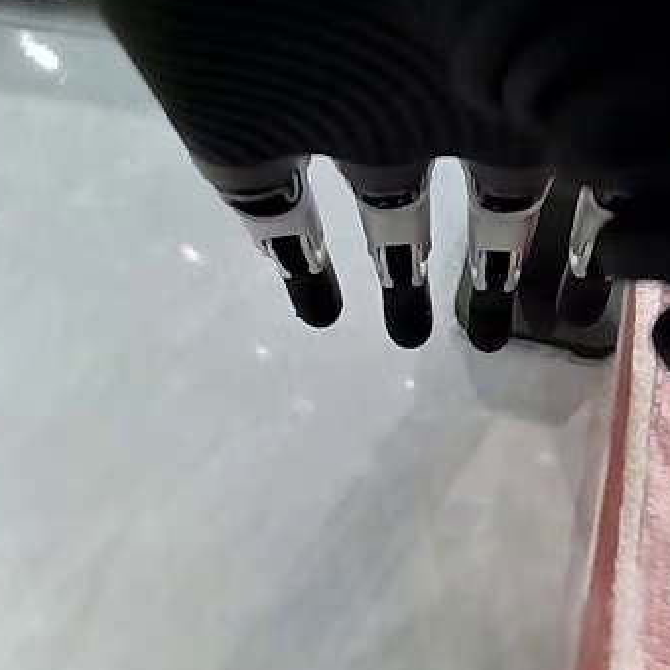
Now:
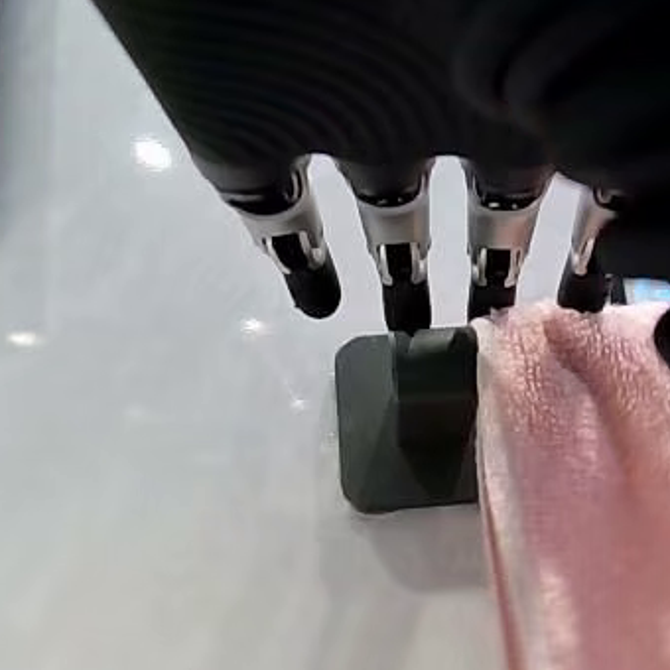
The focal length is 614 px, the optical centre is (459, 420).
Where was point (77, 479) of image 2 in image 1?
[204, 255]
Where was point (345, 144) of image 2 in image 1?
on the gripper
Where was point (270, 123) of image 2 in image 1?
on the gripper
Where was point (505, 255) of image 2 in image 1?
on the gripper
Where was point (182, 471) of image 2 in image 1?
hidden
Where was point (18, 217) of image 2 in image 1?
hidden
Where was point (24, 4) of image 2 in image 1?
out of view
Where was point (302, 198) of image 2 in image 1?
on the gripper
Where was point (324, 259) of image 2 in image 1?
on the gripper
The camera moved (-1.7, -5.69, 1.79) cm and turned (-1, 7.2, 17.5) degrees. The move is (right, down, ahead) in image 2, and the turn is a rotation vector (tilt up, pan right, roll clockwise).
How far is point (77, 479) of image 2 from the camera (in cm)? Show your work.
Same point in image 1: (204, 255)
Lens distortion: small
Corrected for the turn = (204, 255) rotated by (1, -7.2, -17.5) degrees = (64, 335)
Disparity in y = 335 - 479 = -144 px
Pixels from centre = 335 - 420 = -85 px
Depth = (focal length * move down - pixels from centre * move ahead) / disparity = (614 * (-5.69) - (-85) * 1.79) / (-144) = (-3493.66 - (-152.15)) / (-144) = -3341.51 / (-144) = 23.2 cm
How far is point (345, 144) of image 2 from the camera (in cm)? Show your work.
Same point in image 1: it moves with the camera, so can't triangulate
Estimated depth ~ 9.2 cm
